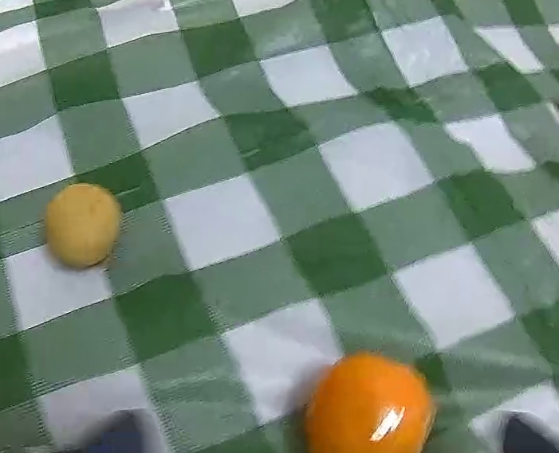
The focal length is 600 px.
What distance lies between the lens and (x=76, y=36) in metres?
0.244

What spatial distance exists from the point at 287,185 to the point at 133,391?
0.299 feet

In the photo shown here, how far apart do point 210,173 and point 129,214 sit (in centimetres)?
3.3

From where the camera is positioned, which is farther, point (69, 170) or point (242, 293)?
point (69, 170)

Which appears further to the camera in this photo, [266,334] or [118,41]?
[118,41]

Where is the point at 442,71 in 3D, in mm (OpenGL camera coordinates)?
(73, 72, -257)

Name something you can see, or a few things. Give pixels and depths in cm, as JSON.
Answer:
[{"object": "large orange fruit", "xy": [368, 426], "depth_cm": 14.4}, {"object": "yellow fruit", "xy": [83, 224], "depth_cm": 18.4}]

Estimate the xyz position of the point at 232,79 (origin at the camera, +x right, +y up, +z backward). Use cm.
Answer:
(-2.0, 6.2, -24.4)

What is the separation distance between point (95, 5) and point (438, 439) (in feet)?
0.765

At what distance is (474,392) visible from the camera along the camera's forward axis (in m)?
0.172

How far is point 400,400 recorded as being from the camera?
0.148 meters

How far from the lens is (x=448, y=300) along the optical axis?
18.9 centimetres

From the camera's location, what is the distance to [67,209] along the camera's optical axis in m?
0.184

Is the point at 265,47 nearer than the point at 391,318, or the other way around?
the point at 391,318

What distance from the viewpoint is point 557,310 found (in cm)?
18.9

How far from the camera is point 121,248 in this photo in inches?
7.68

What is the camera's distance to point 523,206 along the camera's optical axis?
0.706ft

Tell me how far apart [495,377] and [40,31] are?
23.3 cm
